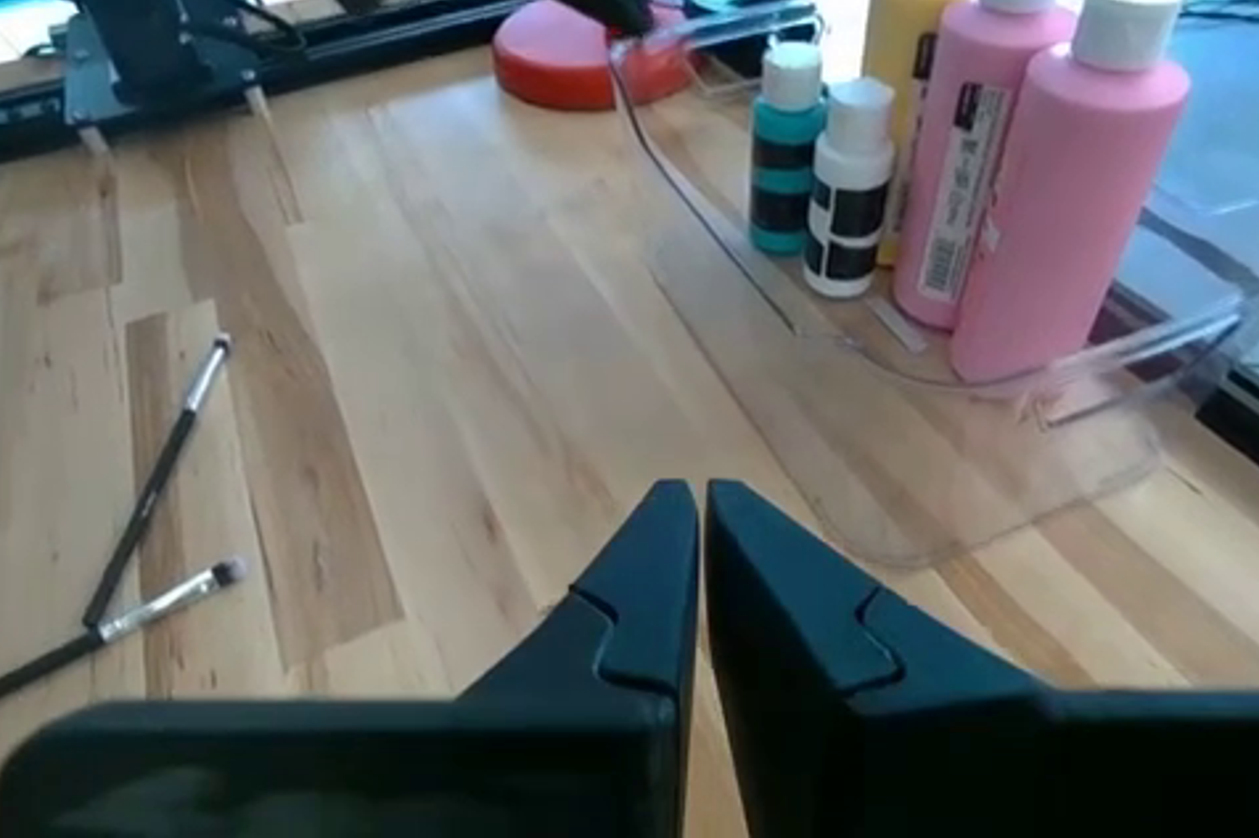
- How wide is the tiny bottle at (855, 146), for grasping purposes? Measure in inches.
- 1.4 inches.
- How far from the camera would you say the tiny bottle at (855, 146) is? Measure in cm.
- 36.7 centimetres.
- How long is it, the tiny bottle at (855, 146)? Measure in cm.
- 10.6 centimetres.
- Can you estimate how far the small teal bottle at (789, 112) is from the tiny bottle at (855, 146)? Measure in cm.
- 4.2 centimetres.
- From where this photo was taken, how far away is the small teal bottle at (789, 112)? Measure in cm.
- 39.4 centimetres.
